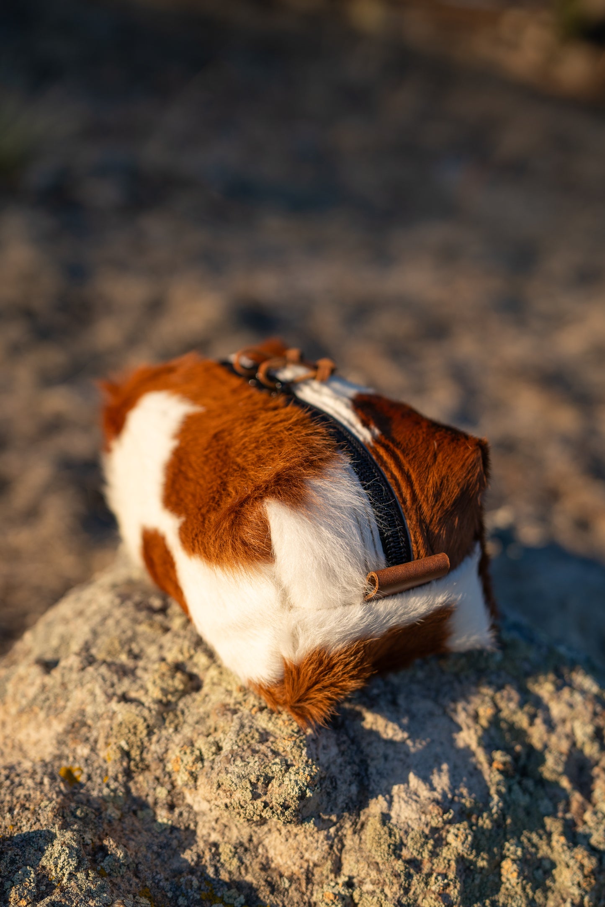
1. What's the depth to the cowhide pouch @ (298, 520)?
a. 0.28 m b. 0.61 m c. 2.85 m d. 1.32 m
a. 0.28 m
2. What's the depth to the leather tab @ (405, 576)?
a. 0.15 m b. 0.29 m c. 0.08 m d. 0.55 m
b. 0.29 m
